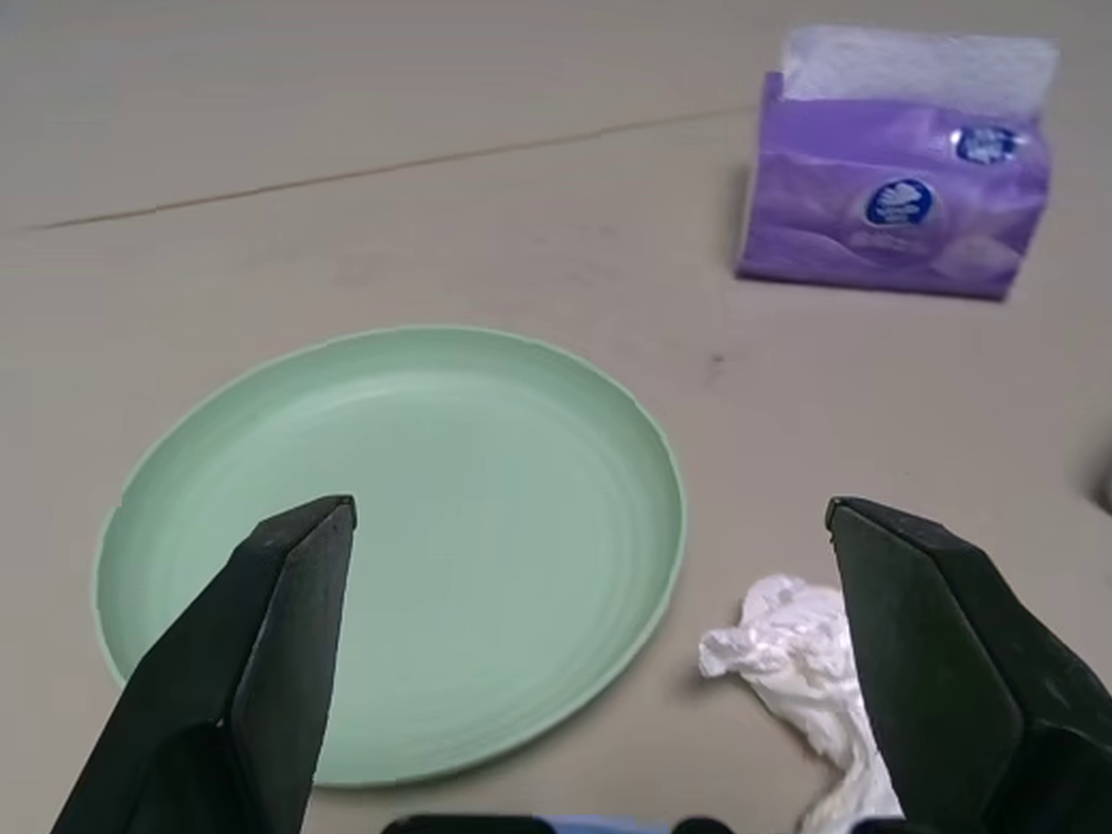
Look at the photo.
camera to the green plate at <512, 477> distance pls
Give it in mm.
It's about 306mm away.

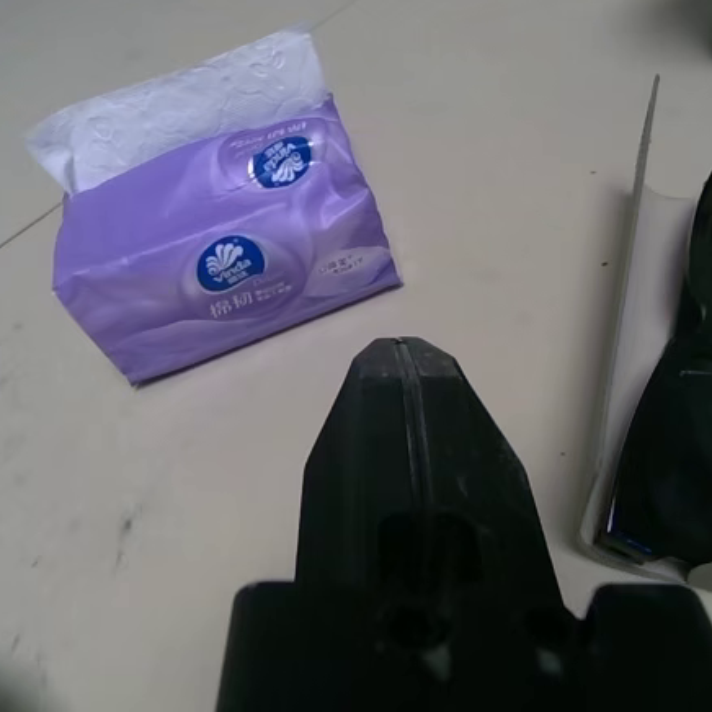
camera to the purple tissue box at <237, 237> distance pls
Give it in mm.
It's about 223mm away.

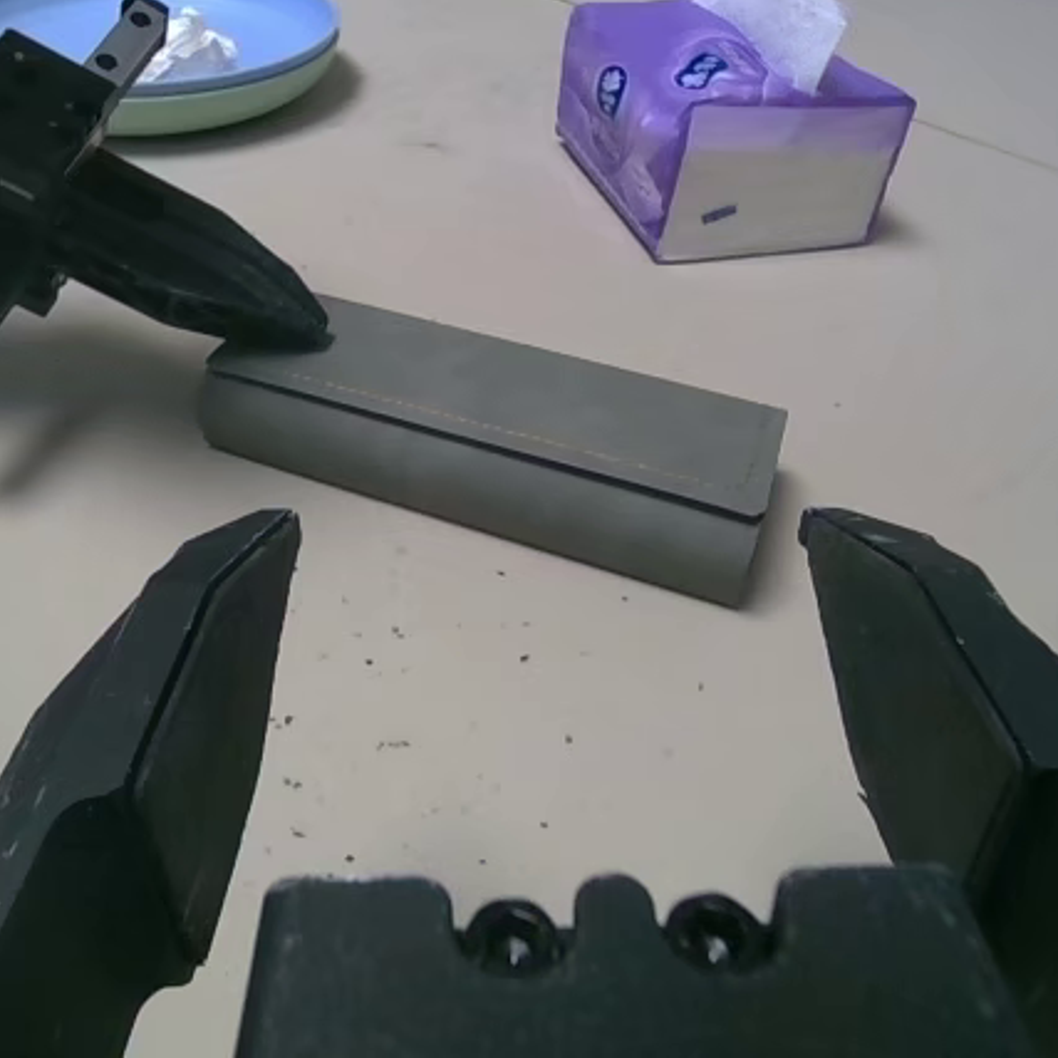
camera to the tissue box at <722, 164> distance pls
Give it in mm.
It's about 352mm away.

